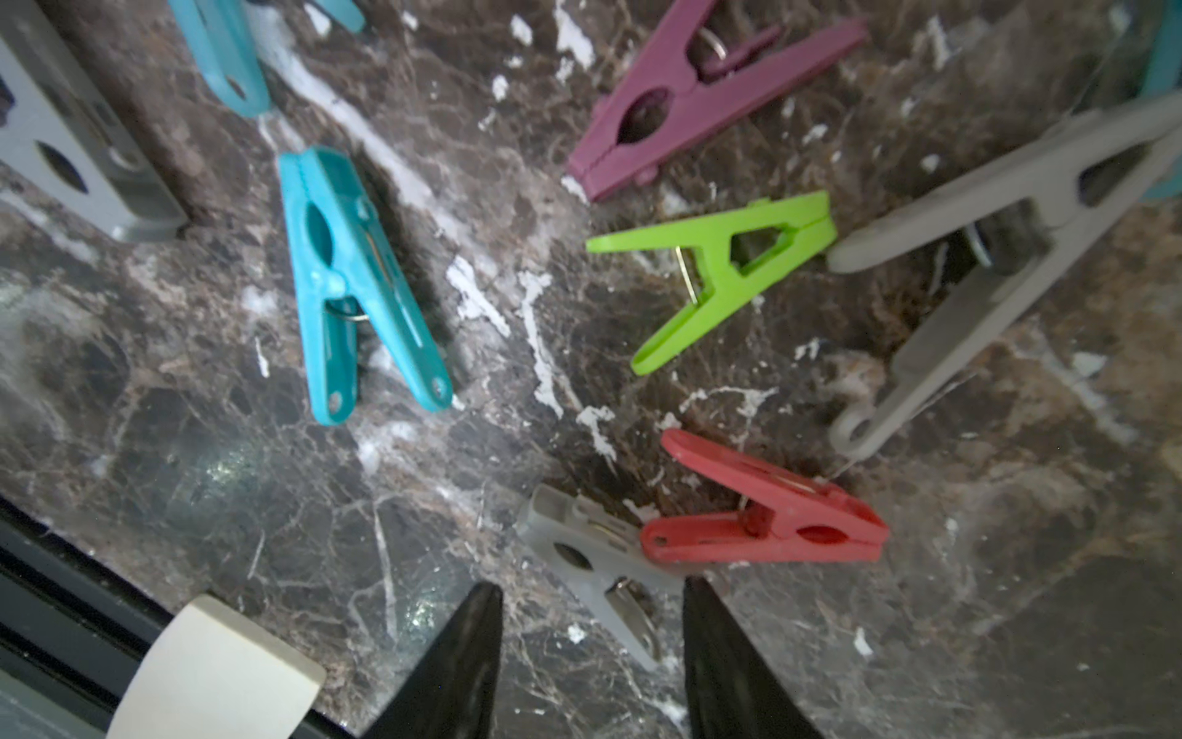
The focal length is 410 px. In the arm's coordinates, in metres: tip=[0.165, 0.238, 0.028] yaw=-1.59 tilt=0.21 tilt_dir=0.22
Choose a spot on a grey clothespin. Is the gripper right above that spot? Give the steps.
Grey clothespin: pixel (1036, 206)
Spot straight below the gripper: (592, 576)
Gap right in the image: about 0.078 m
Gap up in the image: about 0.082 m
Image right, in the arm's axes = (cos(yaw), sin(yaw)) = (cos(-1.59), sin(-1.59)) = (-0.019, -1.000)
Image up, in the arm's axes = (-sin(yaw), cos(yaw)) = (1.000, -0.019)
Move = gap right * image right + gap up * image up = 0.078 * (-0.019, -1.000) + 0.082 * (1.000, -0.019) = (0.081, -0.080) m
Goal = tip + move = (0.165, 0.238) + (0.081, -0.080) = (0.246, 0.158) m
Distance to move = sqrt(0.081^2 + (-0.080)^2) = 0.114 m
Lined up (within 0.02 m)? 0.114 >= 0.02, so no
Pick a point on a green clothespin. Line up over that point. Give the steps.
Green clothespin: pixel (802, 219)
Spot straight below the gripper: (592, 576)
Gap right in the image: about 0.040 m
Gap up in the image: about 0.079 m
Image right, in the arm's axes = (cos(yaw), sin(yaw)) = (cos(-1.59), sin(-1.59)) = (-0.019, -1.000)
Image up, in the arm's axes = (-sin(yaw), cos(yaw)) = (1.000, -0.019)
Move = gap right * image right + gap up * image up = 0.040 * (-0.019, -1.000) + 0.079 * (1.000, -0.019) = (0.078, -0.042) m
Goal = tip + move = (0.165, 0.238) + (0.078, -0.042) = (0.243, 0.196) m
Distance to move = sqrt(0.078^2 + (-0.042)^2) = 0.089 m
Already lined up (within 0.02 m)? 0.089 >= 0.02, so no
